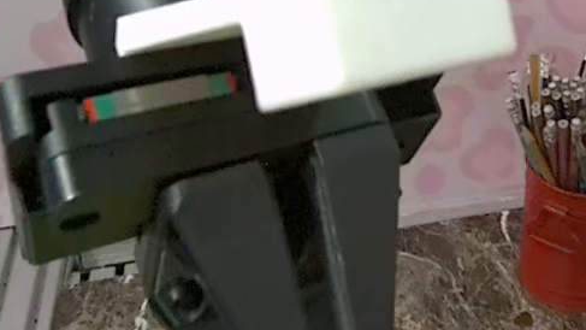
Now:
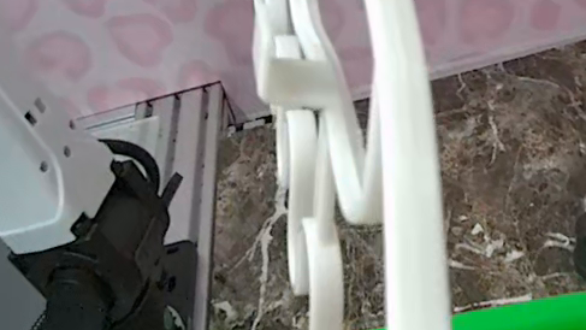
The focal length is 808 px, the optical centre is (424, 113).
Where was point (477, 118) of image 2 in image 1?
hidden
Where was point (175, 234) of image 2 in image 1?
out of view
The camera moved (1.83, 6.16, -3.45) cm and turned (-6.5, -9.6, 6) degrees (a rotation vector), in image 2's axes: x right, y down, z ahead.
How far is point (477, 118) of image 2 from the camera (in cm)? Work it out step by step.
Match in image 1: hidden, so can't triangulate
Depth by eye: about 73.0 cm
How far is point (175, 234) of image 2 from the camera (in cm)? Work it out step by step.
Match in image 1: out of view, so can't triangulate
Depth by eye: about 68.8 cm
